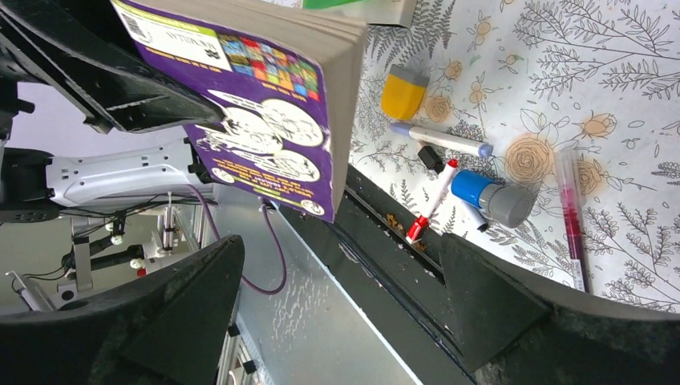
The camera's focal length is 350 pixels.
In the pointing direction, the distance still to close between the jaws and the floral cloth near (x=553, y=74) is seven inches.
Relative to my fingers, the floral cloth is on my right.
